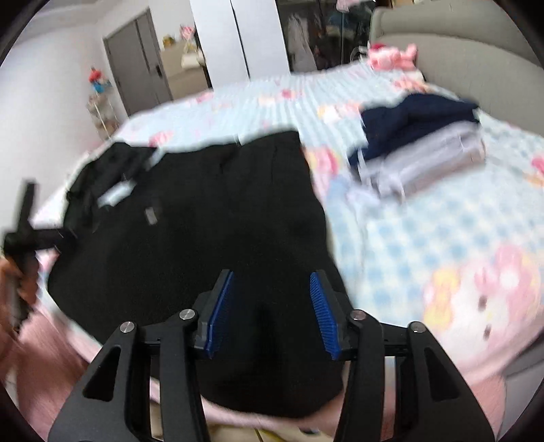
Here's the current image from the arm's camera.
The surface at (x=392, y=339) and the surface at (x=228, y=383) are 13.0 cm apart.
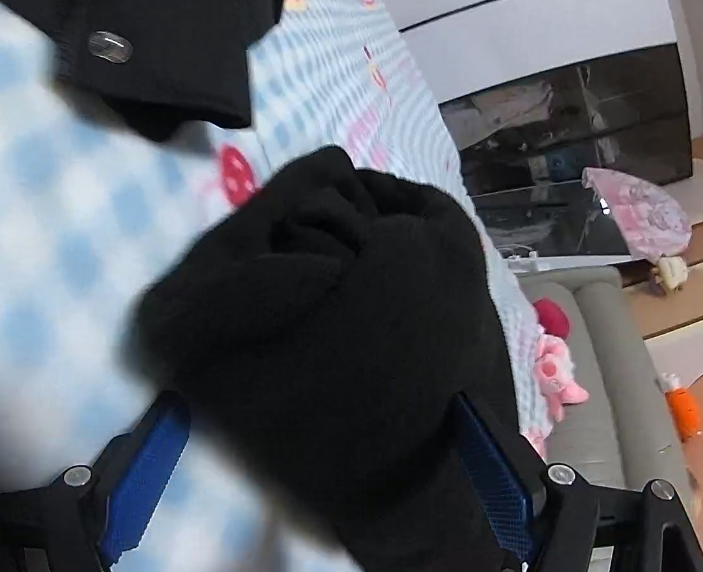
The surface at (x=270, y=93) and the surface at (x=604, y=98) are 210.1 cm apart.
